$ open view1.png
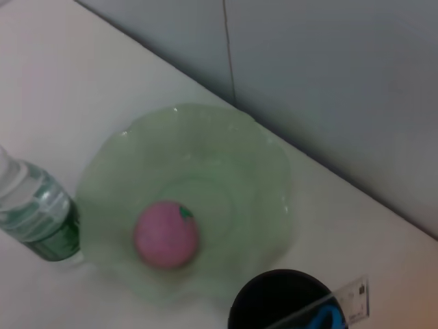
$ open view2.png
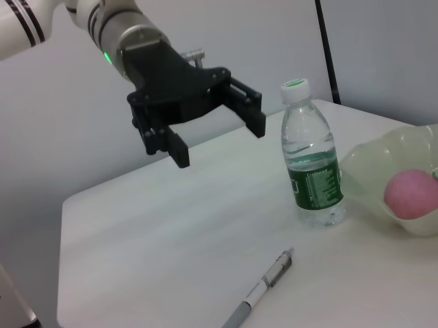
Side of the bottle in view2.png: right.
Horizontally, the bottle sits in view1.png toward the left.
